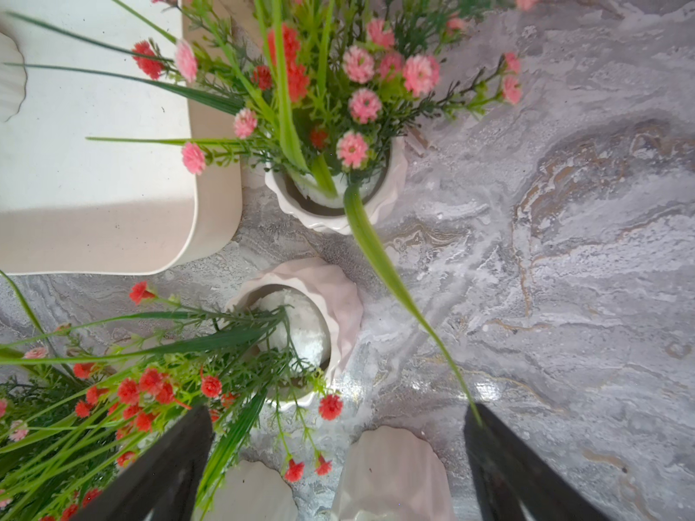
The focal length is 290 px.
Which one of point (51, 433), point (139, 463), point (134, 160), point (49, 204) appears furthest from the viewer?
point (49, 204)

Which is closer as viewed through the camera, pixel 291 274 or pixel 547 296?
pixel 291 274

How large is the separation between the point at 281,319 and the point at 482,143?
0.635ft

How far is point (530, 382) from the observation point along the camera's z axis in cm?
24.0

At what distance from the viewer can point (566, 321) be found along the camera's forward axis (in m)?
0.231

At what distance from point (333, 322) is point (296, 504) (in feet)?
0.735

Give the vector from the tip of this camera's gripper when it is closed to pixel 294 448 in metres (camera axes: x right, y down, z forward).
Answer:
(-0.048, 0.121, 0.190)

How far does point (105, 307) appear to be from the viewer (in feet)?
1.015

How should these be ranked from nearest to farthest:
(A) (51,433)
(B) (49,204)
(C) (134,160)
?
(A) (51,433)
(C) (134,160)
(B) (49,204)

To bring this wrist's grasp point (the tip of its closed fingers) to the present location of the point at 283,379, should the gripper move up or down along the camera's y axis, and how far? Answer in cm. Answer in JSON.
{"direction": "down", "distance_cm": 2.3}

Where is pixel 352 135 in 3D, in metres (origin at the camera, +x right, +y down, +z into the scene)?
(0.001, -0.038, 0.095)

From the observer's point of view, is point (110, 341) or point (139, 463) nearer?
point (139, 463)

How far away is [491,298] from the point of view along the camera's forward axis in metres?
0.238

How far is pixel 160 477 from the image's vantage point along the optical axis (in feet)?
0.229

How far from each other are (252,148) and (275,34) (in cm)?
4.4

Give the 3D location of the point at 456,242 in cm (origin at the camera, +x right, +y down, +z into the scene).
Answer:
(8.6, -1.4, 23.9)

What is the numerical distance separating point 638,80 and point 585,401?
0.711 ft

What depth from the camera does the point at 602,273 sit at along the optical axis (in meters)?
0.223

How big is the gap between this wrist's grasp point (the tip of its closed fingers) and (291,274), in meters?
0.113

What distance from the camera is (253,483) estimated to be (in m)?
0.270

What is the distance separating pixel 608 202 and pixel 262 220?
0.270 meters

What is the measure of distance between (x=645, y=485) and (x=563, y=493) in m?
0.270

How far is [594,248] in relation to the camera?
0.222m

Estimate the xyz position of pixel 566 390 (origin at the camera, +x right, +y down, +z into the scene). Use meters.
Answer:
(0.168, 0.093, 0.236)

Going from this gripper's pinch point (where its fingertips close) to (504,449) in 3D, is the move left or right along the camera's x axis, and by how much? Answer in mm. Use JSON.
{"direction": "right", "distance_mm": 43}

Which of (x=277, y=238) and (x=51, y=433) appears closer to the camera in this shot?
(x=51, y=433)

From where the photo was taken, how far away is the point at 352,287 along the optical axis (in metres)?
0.245
